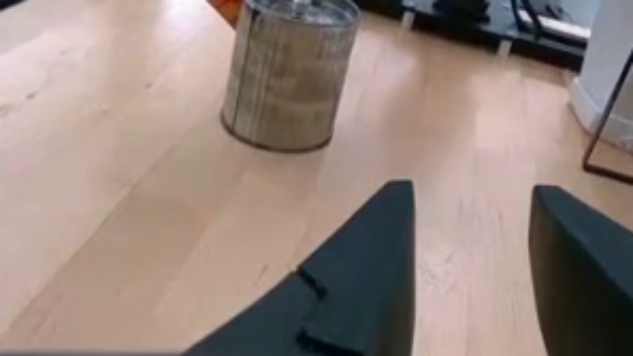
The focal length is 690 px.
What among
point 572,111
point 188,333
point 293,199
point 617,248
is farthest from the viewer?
point 572,111

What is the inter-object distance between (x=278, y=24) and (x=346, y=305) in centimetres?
36.4

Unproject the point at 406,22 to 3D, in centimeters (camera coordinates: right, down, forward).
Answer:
(9.4, -16.3, 71.0)

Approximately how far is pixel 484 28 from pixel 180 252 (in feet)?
1.504

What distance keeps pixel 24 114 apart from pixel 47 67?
0.222 feet

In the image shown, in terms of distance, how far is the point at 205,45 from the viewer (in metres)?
0.565

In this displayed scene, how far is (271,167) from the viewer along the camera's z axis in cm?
43.2

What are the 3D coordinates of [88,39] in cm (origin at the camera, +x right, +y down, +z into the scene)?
(-16.7, -10.4, 53.3)

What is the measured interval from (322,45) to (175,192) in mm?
123

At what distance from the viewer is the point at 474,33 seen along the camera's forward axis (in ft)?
2.297

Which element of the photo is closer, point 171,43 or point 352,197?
point 352,197

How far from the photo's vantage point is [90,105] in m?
0.452

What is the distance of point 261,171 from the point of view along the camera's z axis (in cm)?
42.6

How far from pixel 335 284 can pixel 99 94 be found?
42.1 centimetres

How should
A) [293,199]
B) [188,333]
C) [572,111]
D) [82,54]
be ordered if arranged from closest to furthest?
[188,333]
[293,199]
[82,54]
[572,111]

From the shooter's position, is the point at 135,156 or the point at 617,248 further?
the point at 135,156

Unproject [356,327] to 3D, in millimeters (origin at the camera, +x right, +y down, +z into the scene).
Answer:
(4, 13, 65)

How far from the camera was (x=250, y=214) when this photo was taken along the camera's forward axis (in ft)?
1.274

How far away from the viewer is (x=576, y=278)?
0.268 feet

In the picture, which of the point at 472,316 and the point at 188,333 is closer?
the point at 188,333

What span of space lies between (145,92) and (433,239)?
0.716ft

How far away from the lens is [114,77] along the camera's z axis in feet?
1.604

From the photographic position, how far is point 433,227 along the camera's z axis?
1.350 ft
